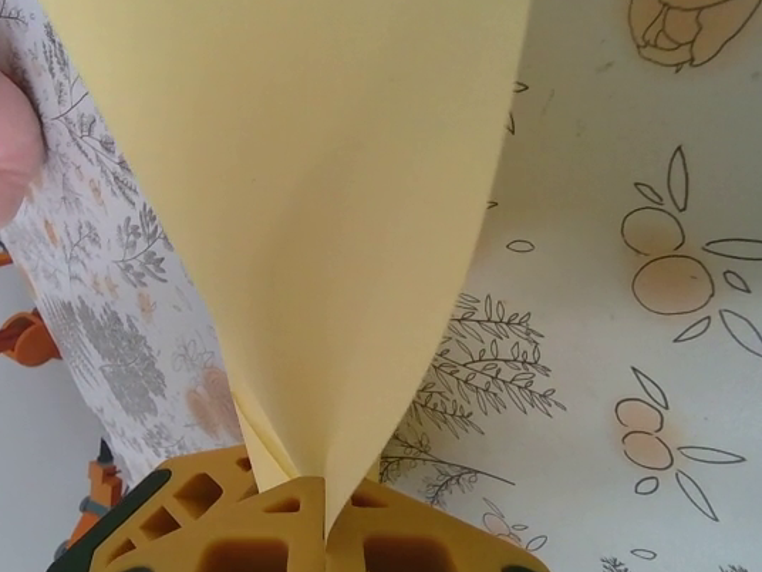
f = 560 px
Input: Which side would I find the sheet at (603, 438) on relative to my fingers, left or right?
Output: I'm going with right.
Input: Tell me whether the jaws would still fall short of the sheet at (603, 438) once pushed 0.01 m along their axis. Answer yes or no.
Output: Yes
